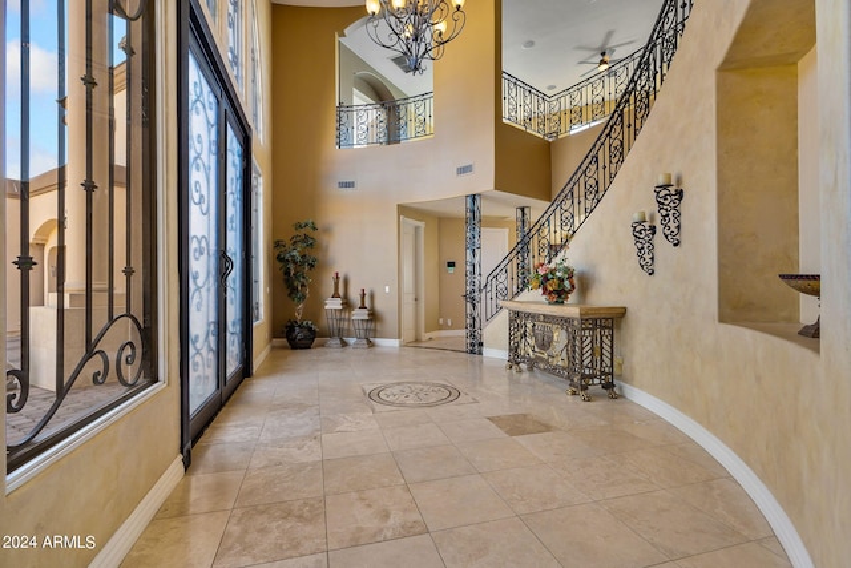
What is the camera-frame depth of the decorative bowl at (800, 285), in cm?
209.2
